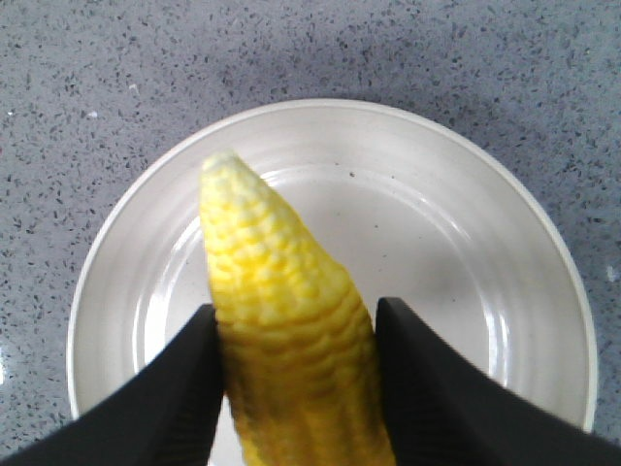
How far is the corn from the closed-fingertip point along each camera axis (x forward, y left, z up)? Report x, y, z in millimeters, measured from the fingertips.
(-19, 1, 5)
